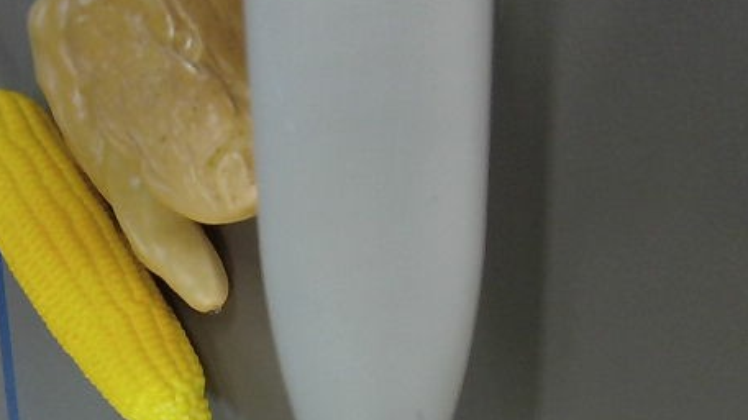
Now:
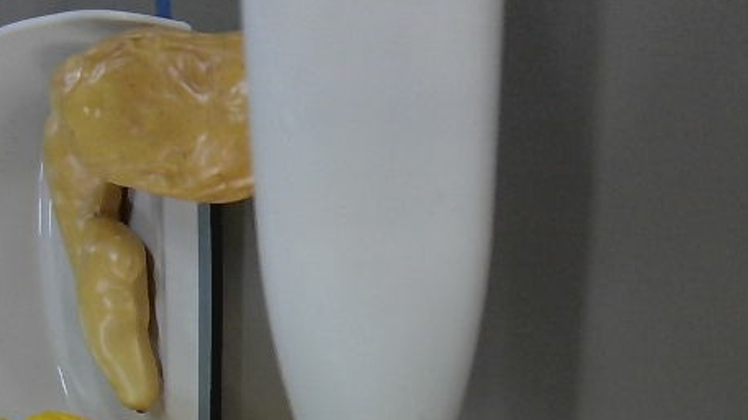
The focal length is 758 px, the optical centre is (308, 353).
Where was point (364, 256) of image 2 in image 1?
moved
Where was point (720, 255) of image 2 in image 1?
hidden
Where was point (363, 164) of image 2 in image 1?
moved
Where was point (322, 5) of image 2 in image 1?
moved
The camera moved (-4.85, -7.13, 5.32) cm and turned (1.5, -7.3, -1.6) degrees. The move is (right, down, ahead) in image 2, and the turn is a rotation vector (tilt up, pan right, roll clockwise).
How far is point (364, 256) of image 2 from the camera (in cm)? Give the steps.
Match in image 1: it moved, so can't triangulate
Estimated depth ~ 11.2 cm
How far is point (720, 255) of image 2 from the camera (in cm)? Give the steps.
Match in image 1: hidden, so can't triangulate
Estimated depth ~ 18.2 cm
